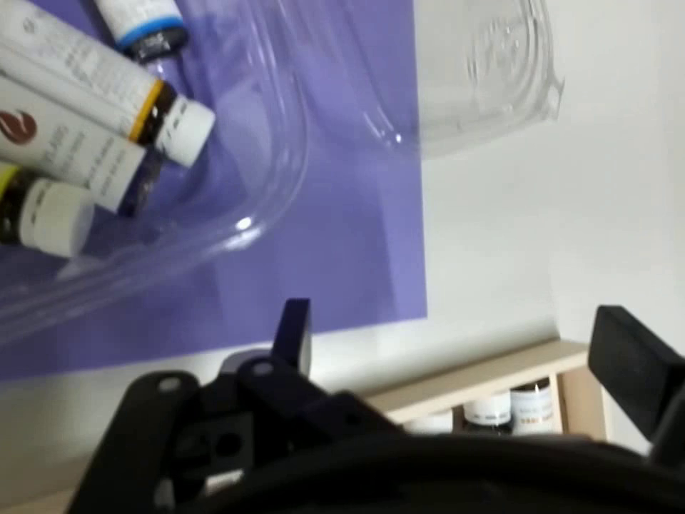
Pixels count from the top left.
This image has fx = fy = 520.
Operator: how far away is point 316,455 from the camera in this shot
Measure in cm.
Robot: ~9.0 cm
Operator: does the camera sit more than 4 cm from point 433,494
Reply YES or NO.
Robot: YES
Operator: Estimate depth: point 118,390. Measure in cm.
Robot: ~19.3 cm
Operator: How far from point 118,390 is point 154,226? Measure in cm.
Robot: ~6.1 cm
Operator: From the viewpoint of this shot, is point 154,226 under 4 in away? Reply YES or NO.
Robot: NO
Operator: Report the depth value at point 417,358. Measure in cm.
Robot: ~24.4 cm
